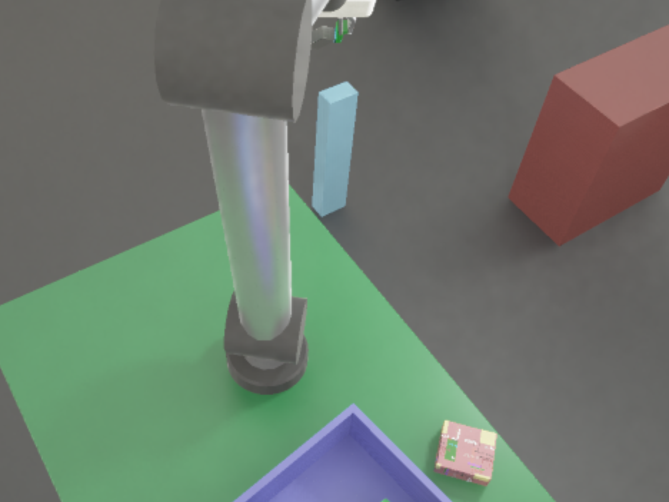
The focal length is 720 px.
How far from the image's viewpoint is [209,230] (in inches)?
51.02

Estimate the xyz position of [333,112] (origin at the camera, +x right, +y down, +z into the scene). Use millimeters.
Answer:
(-3, -421, 2207)

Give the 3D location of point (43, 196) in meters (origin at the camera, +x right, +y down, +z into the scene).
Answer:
(-1.036, -0.193, 2.548)

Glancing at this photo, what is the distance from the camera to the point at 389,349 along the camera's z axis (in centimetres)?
116.4

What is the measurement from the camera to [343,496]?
100.3cm

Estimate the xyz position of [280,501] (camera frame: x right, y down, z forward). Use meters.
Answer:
(-0.075, 0.352, 0.994)

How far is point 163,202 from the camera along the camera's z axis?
256.7 cm

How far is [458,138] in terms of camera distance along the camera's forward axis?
2875 mm

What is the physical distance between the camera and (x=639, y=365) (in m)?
2.27

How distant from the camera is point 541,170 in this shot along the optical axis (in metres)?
2.48

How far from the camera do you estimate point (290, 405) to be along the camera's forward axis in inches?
42.93

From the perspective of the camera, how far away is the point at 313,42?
1.22m
